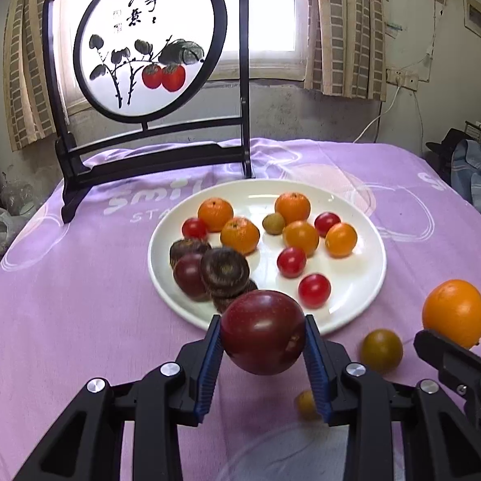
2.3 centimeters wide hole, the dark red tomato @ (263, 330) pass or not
no
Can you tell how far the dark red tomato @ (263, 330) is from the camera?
about 9 centimeters
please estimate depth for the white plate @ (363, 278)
about 24 centimeters
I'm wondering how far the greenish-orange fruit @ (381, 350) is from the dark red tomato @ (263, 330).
about 13 centimeters
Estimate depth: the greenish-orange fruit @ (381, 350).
about 17 centimeters
